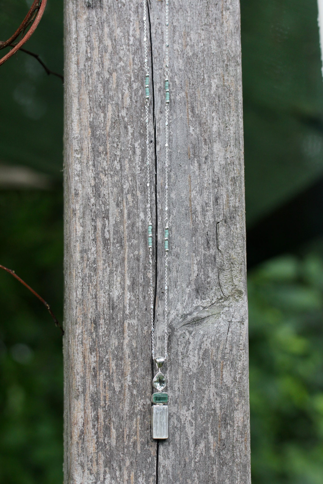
In this picture, how far from the camera is pixel [174, 162]? Roughly is fine.
=> 11 inches.
Let me know the depth of pixel [186, 192]. Roughly is fine.
=> 11 inches.
how far apart the selenite bar pendant located at [160, 421] and pixel [186, 192]
Roughly is fine.
=> 5 inches.
For this image, determine the depth of the selenite bar pendant located at [160, 421]. Roughly is fine.
=> 10 inches.
What's the depth to pixel [112, 393]? Roughly is fine.
=> 10 inches.
